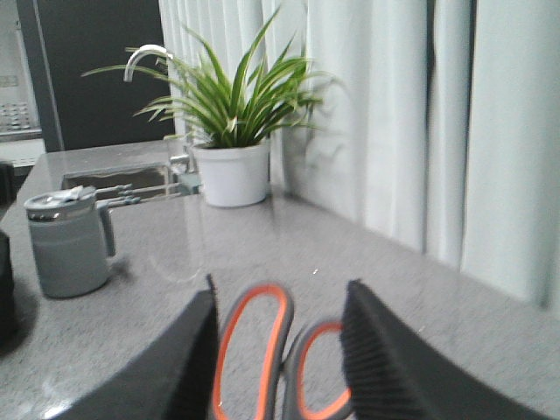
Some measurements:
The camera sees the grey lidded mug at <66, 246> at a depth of 56cm.
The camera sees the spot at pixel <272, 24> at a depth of 102cm.
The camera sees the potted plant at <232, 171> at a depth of 93cm.
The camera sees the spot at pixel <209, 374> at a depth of 10cm.
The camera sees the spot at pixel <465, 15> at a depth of 54cm.
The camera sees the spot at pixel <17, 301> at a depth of 58cm.
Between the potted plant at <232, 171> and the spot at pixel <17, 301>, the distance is 47cm.
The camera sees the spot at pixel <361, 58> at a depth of 75cm.
